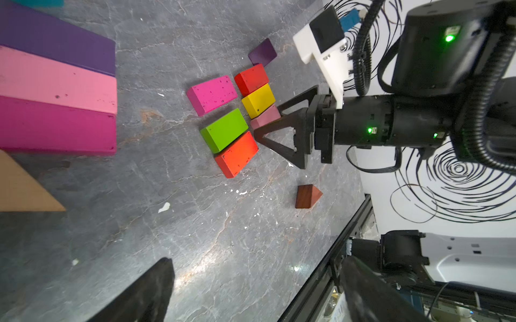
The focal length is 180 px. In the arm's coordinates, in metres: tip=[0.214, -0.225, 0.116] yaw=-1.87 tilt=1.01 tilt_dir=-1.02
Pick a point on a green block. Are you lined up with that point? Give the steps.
Green block: pixel (226, 129)
Where the gripper would land, going straight down: (171, 240)
Error right in the picture ~ 0.048 m
Error up in the picture ~ 0.113 m
Picture right, in the arm's axes = (cos(yaw), sin(yaw)) = (cos(-1.87), sin(-1.87)) = (-0.295, -0.956)
Picture up, in the arm's axes = (-sin(yaw), cos(yaw)) = (0.956, -0.295)
Move = error right * picture right + error up * picture up = 0.048 * (-0.295, -0.956) + 0.113 * (0.956, -0.295) = (0.094, -0.079) m
New position = tip + move = (0.214, -0.225) + (0.094, -0.079) = (0.308, -0.304) m
Distance to move = sqrt(0.094**2 + (-0.079)**2) = 0.123 m
Lined up (within 0.02 m)? 0.123 >= 0.02, so no
